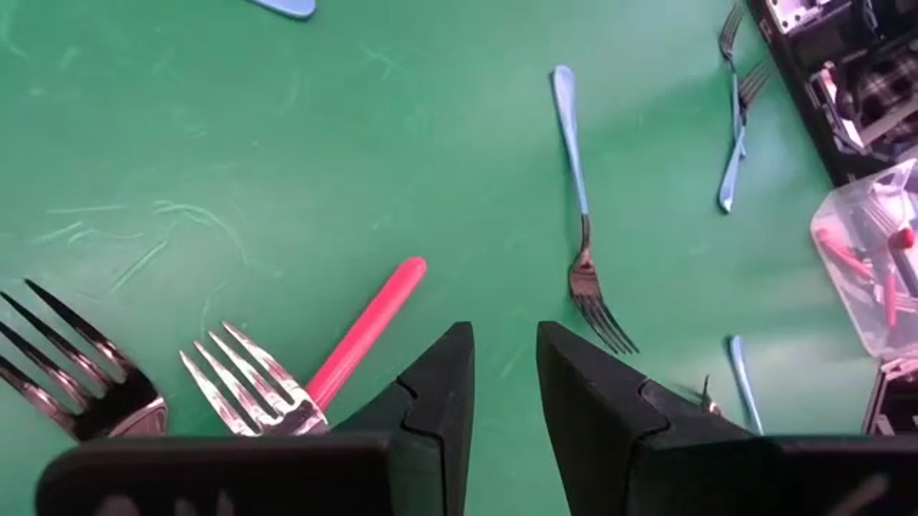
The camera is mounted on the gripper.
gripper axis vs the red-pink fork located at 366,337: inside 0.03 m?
no
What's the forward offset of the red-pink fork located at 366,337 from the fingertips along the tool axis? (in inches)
3.0 in
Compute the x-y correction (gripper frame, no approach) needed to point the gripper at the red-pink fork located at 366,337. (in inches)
left 2.0 in and down 1.6 in
